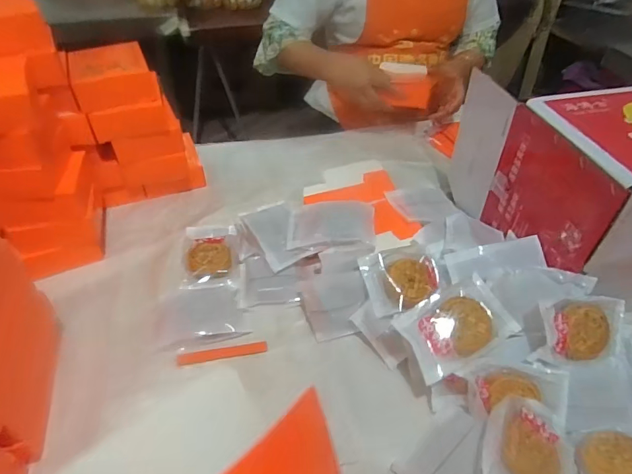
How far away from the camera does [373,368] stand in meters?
0.58

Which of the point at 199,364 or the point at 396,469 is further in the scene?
the point at 199,364

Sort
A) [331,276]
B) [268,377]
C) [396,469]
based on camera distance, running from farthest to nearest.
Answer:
[331,276], [268,377], [396,469]

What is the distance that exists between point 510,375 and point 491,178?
0.31 meters

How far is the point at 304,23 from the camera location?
1014 millimetres

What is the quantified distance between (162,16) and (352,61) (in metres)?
1.04

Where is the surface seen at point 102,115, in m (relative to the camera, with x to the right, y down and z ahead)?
(-0.336, -0.192, 0.688)

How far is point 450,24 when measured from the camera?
1030 millimetres

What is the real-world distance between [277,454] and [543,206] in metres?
0.47

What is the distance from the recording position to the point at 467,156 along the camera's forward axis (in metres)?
0.75

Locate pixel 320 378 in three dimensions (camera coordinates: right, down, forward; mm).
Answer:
(6, 181, 559)

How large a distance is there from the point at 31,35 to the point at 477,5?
0.96 m

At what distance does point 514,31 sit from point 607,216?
2.04 m

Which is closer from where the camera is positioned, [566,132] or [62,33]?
[566,132]

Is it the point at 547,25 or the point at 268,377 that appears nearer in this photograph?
the point at 268,377

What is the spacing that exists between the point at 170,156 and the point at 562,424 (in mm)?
714

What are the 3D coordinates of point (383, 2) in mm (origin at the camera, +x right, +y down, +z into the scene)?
(149, -520, 960)

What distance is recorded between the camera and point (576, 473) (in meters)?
0.47

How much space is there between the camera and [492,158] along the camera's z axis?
68.1 cm

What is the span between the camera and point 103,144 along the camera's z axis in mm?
733

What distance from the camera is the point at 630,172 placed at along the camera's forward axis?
0.46 m

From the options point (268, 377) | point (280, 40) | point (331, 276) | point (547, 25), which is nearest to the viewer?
point (268, 377)

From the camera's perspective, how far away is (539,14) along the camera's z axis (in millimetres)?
1977
